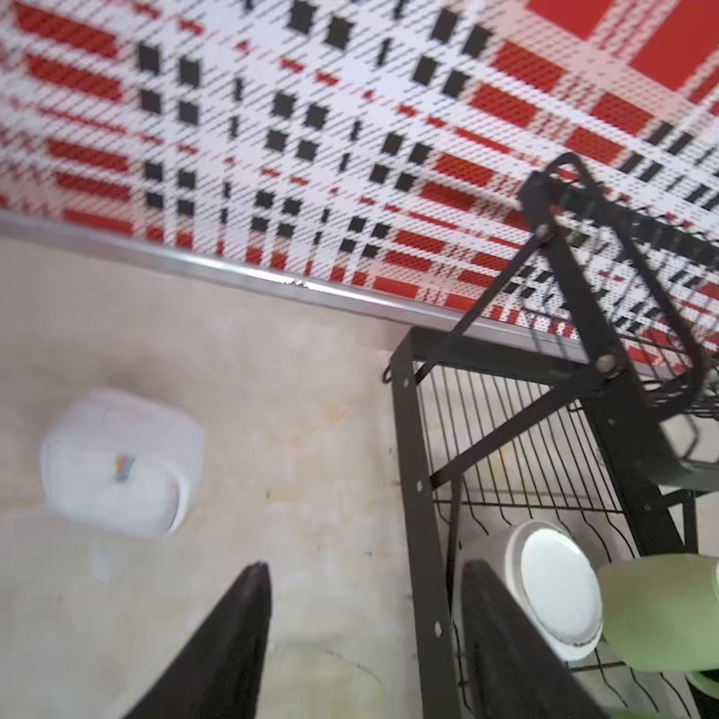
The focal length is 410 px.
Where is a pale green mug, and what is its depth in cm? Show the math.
Location: (687, 618)
Opposite edges: (663, 671), (705, 556)
Size in pixels = √((705 − 663)² + (671 − 556)²) = 122 px
Actual size ≈ 10.0 cm
Distance from the camera = focal length × actual size / size in pixels = 410 × 10.0 / 122 = 33.6 cm
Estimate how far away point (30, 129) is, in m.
0.361
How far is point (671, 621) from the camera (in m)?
0.320
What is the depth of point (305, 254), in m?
0.515
